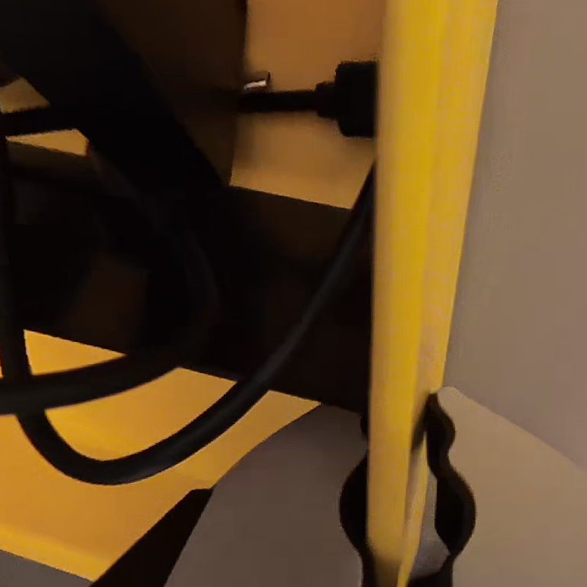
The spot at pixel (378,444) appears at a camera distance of 8.8 centimetres.
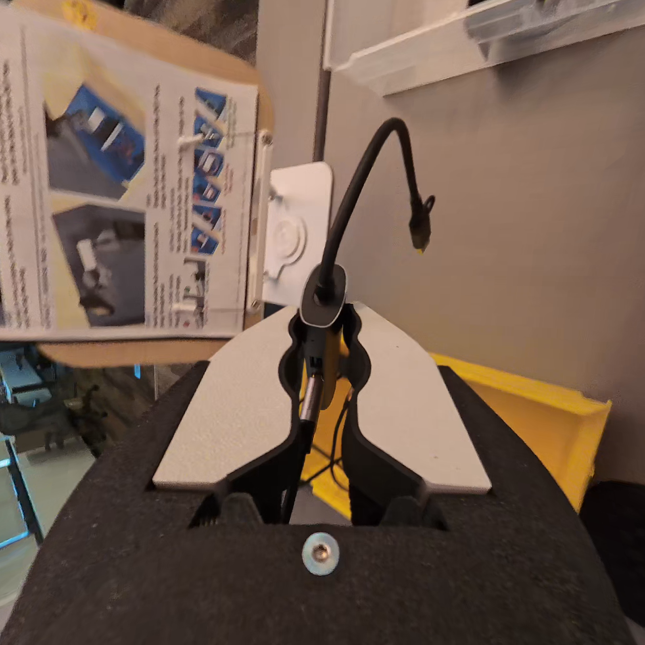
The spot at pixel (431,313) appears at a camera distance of 40.2 centimetres.
